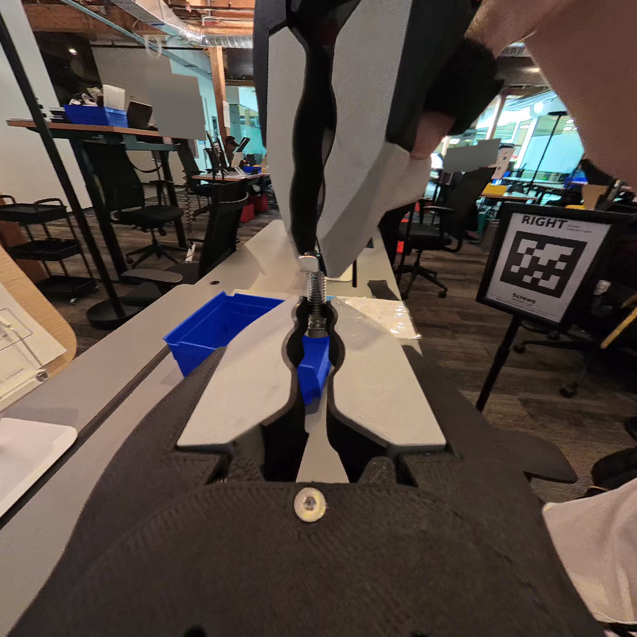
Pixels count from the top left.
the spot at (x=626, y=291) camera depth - 4 feet
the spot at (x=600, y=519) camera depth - 1 foot
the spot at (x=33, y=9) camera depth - 14 feet
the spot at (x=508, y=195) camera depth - 12 feet
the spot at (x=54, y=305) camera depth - 7 feet
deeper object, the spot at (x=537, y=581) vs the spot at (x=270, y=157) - The spot at (x=270, y=157)
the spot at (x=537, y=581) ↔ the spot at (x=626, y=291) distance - 6 feet
